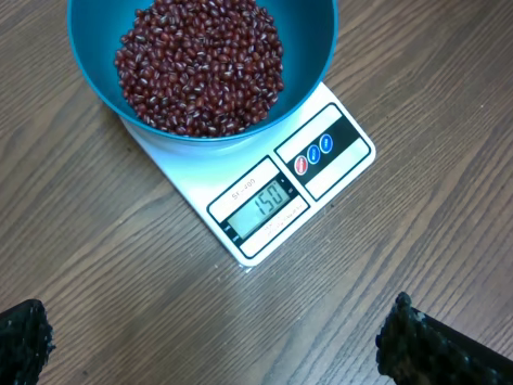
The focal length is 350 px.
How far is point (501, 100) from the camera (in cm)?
32.9
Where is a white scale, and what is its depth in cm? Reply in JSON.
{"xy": [258, 182], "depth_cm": 28.6}
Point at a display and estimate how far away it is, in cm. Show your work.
Pixel: (266, 204)
Endpoints: (235, 229), (283, 188)
Size in pixels = √((283 − 235)² + (229 − 188)²) = 63 px
Real size ≈ 5.1 cm
Distance from the camera = focal length × real size / size in pixels = 350 × 5.1 / 63 = 28.3 cm
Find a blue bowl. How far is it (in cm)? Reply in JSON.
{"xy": [99, 17], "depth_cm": 24.1}
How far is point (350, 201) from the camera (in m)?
0.31
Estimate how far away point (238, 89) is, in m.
0.26
